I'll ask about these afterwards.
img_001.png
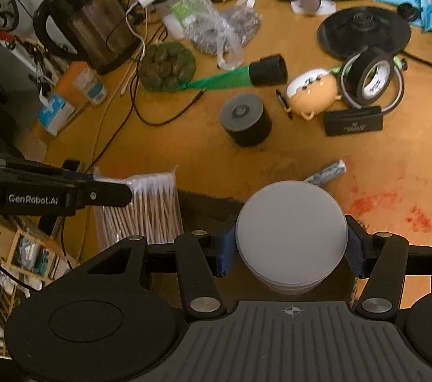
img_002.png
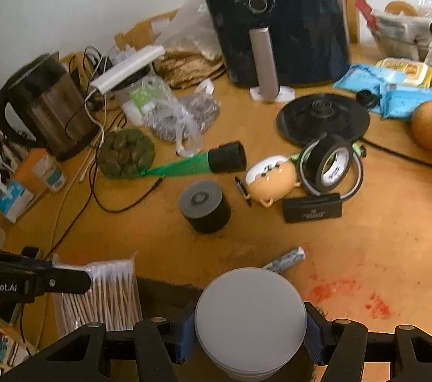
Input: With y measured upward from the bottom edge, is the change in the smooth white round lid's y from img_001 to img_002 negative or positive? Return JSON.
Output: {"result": "negative"}
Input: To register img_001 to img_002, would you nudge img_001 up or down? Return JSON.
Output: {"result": "down"}
